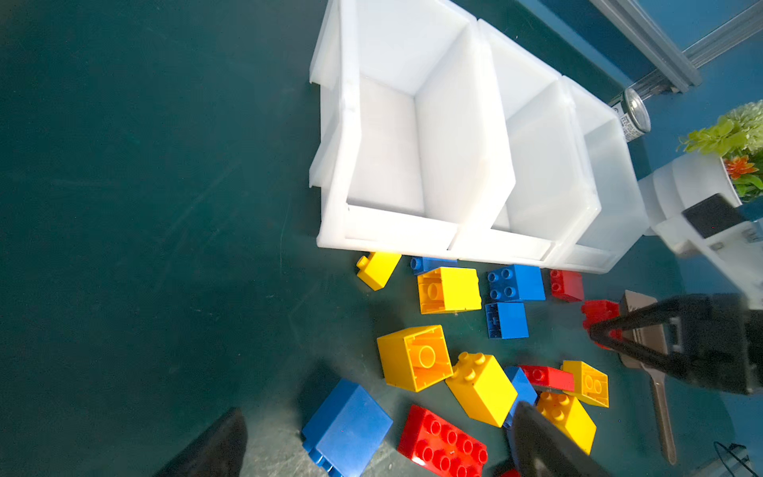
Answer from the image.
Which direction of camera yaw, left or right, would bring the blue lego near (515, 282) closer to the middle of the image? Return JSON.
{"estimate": "right"}
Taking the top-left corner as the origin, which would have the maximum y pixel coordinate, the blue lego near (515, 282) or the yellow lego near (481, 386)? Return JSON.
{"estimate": "the yellow lego"}
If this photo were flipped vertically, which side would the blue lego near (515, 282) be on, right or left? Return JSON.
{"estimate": "right"}
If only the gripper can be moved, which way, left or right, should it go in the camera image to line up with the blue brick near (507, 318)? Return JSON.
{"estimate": "right"}
